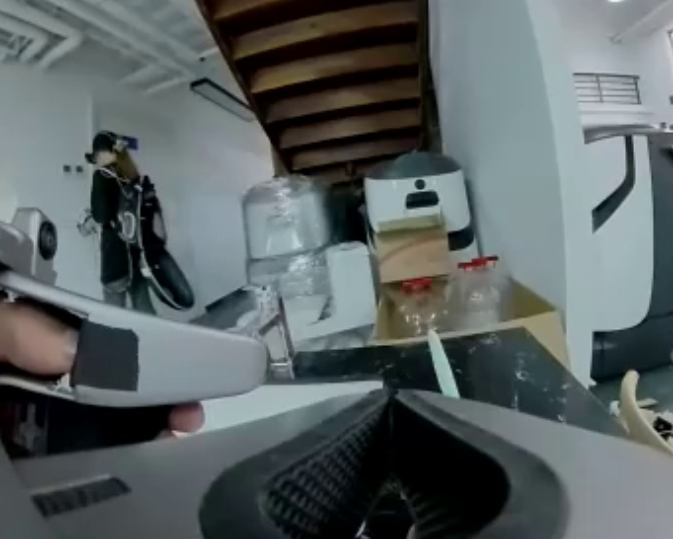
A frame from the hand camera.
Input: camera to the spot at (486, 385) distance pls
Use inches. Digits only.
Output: 15.9
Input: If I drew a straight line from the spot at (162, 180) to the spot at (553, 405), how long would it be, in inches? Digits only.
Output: 137.8
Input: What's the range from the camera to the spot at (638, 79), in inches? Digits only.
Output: 148.1
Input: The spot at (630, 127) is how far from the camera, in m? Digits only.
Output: 0.742
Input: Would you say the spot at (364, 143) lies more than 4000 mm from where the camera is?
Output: no
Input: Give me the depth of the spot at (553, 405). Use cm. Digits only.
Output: 31.5
